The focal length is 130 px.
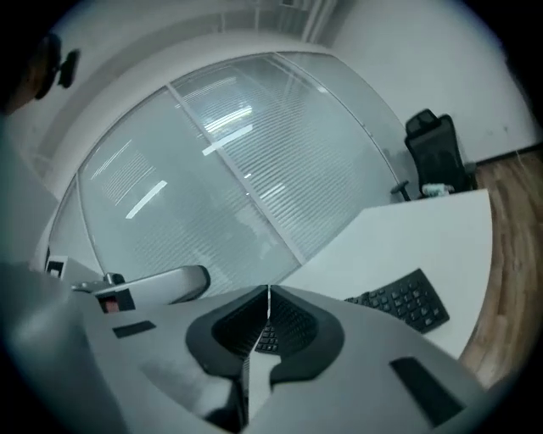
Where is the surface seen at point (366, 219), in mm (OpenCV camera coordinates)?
(451, -10, 534)

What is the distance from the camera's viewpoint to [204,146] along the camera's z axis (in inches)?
22.09

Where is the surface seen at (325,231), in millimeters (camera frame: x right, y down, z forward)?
(284, 58, 652)

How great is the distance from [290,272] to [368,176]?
0.813 meters

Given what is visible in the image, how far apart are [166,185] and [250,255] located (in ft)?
1.778

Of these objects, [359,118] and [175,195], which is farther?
[359,118]

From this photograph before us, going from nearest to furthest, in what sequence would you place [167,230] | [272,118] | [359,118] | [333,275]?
1. [333,275]
2. [167,230]
3. [272,118]
4. [359,118]

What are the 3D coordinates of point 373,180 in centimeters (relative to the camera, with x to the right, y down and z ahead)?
(71.4, -28.3, 74.0)

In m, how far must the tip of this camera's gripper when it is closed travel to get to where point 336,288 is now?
0.337

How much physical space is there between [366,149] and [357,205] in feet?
1.542

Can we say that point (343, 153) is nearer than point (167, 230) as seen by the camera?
No

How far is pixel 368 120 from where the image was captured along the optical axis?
78.6cm

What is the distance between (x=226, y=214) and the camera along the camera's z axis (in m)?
0.566

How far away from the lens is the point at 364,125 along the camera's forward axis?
76.1 cm

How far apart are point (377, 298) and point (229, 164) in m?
0.713

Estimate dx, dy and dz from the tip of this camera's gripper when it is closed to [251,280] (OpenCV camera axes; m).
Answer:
(-0.090, 0.229, 0.458)

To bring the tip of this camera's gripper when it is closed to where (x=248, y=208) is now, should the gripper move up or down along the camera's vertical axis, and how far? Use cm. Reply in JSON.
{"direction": "up", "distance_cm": 10.9}

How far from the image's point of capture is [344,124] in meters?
0.735

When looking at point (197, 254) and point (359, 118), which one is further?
point (359, 118)

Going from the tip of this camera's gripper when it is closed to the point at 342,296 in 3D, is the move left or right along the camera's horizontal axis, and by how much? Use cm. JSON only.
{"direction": "right", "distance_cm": 20.0}

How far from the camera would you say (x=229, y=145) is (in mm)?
590

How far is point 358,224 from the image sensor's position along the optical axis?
0.550m

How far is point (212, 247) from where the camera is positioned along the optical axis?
54.3cm

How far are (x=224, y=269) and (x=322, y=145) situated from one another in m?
0.882

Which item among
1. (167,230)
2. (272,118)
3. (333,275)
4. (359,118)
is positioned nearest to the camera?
(333,275)

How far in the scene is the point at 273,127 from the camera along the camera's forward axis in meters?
0.643

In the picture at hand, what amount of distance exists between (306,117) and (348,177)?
18.79 inches
